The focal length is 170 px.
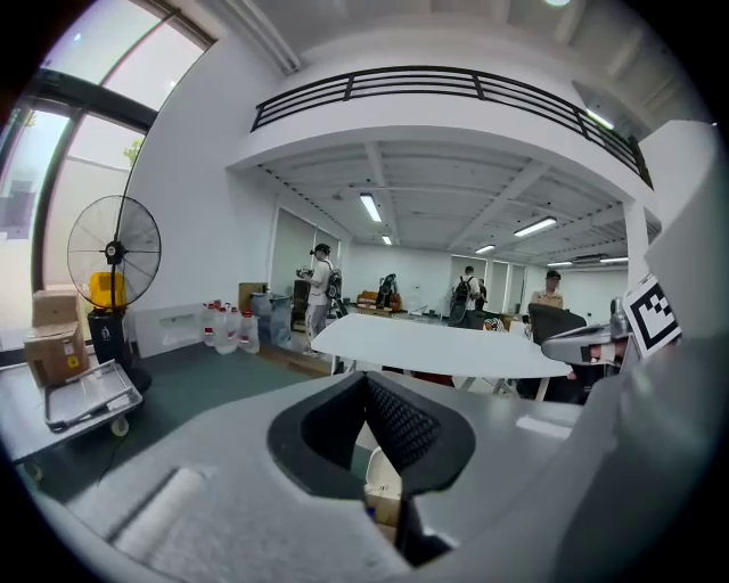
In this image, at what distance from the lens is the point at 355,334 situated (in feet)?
2.587

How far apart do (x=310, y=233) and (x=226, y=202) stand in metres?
2.644

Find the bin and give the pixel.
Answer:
[383, 487]

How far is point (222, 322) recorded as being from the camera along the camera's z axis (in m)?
1.616

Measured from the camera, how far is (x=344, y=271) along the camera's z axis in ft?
22.090

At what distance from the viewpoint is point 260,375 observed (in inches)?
57.14

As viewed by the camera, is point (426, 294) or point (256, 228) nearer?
point (256, 228)

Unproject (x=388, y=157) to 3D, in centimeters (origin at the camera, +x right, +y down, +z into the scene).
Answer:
(35.6, -177.4, 200.3)

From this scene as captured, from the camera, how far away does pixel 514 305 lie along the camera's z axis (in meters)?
4.856

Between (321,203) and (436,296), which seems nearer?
(321,203)

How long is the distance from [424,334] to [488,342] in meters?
0.378

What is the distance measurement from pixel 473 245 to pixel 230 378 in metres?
6.407

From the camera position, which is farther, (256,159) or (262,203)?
(262,203)

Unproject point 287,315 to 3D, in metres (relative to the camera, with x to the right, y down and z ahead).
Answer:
(-1.358, 0.509, 2.948)

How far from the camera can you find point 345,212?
4.383m

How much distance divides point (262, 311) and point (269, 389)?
1635 mm

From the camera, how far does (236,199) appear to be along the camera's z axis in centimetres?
211.4

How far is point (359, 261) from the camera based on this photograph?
6.399m
